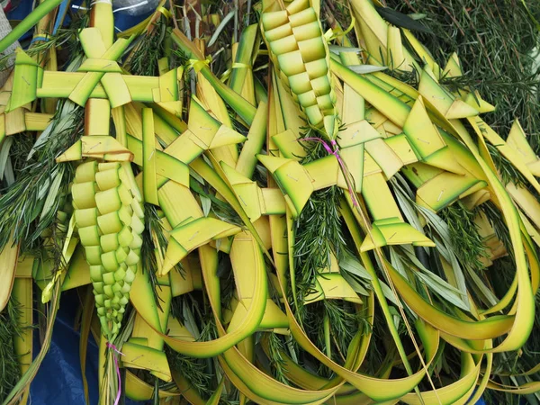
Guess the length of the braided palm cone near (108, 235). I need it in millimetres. I make the braided palm cone near (108, 235) about 155 mm.
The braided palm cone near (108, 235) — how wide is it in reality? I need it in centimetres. Around 5 cm, I'd say.
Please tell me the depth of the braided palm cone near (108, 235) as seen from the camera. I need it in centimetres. I'd say 78 cm.
